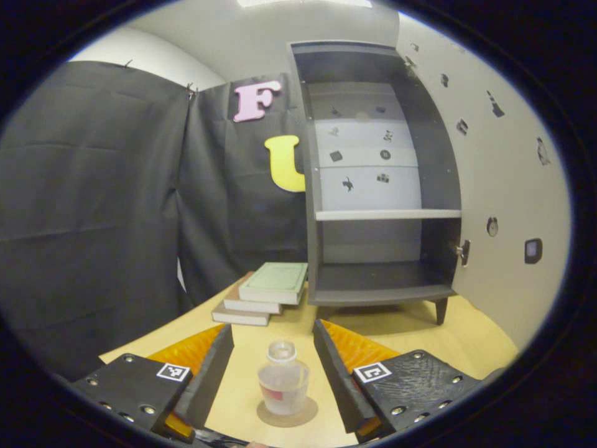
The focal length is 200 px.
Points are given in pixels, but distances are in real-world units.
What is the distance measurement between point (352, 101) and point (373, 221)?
0.56 m

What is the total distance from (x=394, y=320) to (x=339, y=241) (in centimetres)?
36.8

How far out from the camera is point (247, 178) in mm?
950

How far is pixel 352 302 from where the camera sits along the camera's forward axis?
412 mm

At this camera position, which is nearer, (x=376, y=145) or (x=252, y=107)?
(x=376, y=145)

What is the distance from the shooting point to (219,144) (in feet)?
3.17

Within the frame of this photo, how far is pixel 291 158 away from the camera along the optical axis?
0.91 metres

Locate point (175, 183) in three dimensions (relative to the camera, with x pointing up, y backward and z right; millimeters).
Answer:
(265, -951, -689)

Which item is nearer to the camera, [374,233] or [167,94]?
[374,233]

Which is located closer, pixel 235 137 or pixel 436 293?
pixel 436 293

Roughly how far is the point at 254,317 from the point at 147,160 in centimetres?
97.8

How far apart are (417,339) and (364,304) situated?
0.726 ft

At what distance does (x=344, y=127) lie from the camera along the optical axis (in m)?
0.68

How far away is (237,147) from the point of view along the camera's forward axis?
3.148 ft

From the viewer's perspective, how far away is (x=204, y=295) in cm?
103.9

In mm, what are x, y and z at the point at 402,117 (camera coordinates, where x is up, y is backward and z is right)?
(486, -625, 441)

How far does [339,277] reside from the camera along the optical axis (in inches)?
22.33
